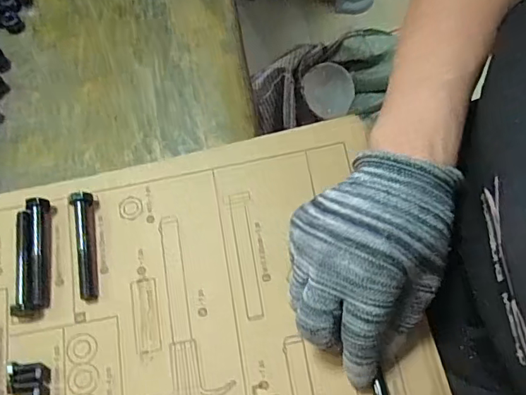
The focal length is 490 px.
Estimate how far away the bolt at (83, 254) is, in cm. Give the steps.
Edge pixels: (81, 191), (87, 302)
Actual size ≈ 7.7 cm
Size in the image = √((87 − 81)² + (302 − 191)²) = 111 px
Depth = focal length × actual size / size in the image = 490 × 7.7 / 111 = 34.0 cm
